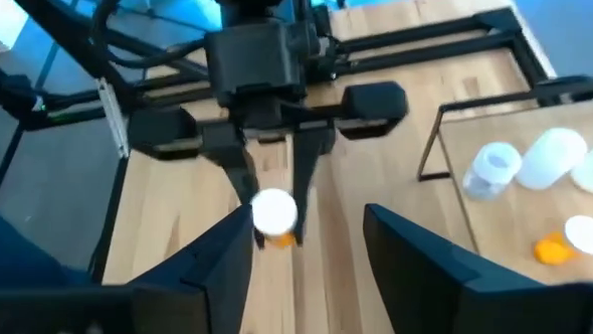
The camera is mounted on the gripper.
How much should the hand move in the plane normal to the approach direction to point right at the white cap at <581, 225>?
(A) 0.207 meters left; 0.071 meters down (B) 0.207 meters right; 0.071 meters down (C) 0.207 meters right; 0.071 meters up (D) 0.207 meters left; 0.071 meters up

B

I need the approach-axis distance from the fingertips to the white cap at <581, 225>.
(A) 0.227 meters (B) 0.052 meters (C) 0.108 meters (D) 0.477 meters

C

